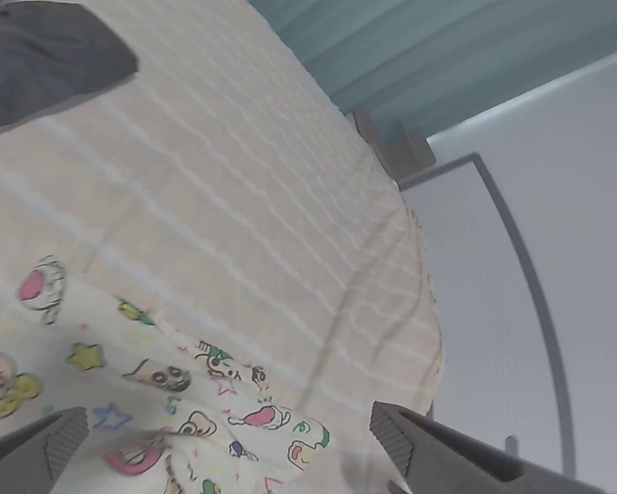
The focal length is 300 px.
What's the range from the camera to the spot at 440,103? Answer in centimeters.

157.2 cm

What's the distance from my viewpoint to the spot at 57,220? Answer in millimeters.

195 mm

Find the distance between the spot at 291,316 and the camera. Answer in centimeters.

43.9 cm

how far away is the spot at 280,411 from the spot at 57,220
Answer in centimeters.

25.6 cm

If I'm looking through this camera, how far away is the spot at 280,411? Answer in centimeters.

24.7 cm

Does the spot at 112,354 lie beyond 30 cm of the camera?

Nope

